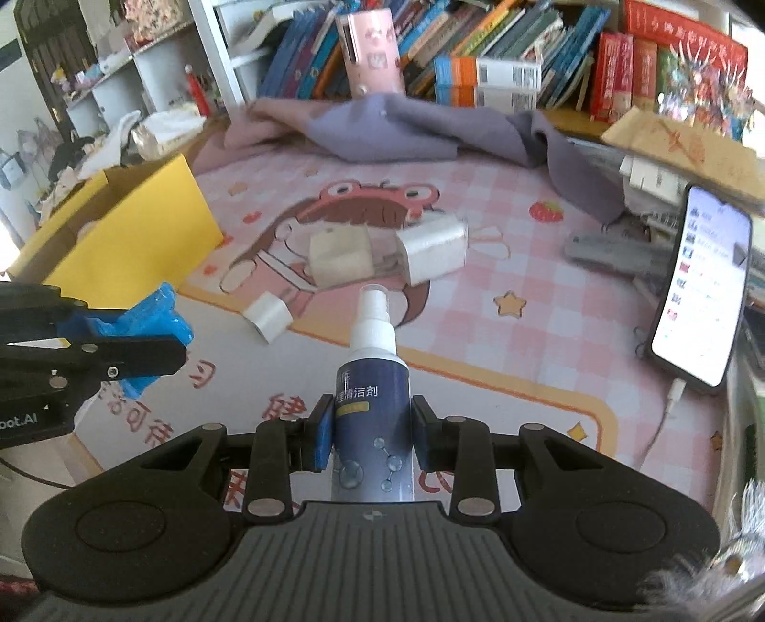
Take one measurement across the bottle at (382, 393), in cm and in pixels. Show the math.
Physical size ≈ 2.8 cm
Edge pixels: (335, 393), (409, 393)
Apparent size = 409 - 335 = 74 px
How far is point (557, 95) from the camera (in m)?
0.39
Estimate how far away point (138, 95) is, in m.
0.94
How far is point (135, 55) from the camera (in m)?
0.61
